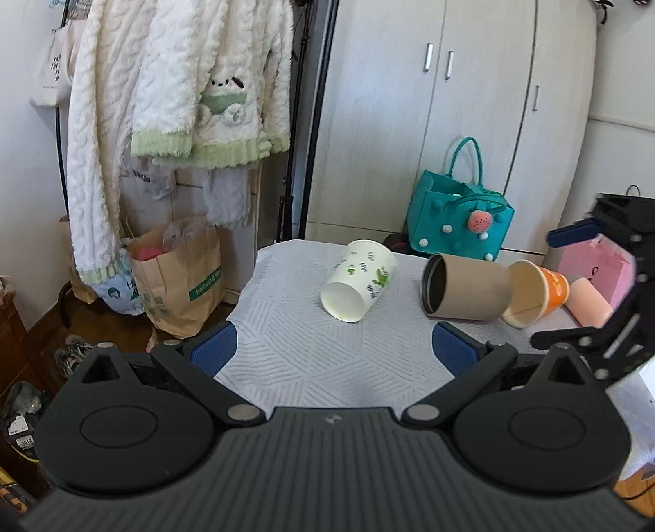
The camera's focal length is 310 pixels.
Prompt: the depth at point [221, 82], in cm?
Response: Point [221, 82] sits 50 cm from the camera.

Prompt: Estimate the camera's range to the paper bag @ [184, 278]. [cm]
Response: Relative to the camera, the paper bag @ [184, 278] sits at a depth of 84 cm.

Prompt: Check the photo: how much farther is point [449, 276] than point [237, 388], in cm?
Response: The camera's distance to point [449, 276] is greater than its distance to point [237, 388] by 9 cm.

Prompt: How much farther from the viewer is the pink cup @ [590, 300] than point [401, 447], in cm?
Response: The distance from the camera to the pink cup @ [590, 300] exceeds that to point [401, 447] by 30 cm.

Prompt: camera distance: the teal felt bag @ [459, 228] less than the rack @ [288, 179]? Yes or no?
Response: Yes.

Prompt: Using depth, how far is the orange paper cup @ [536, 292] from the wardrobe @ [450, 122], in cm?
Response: Measured point to point, the orange paper cup @ [536, 292] and the wardrobe @ [450, 122] are 70 cm apart.

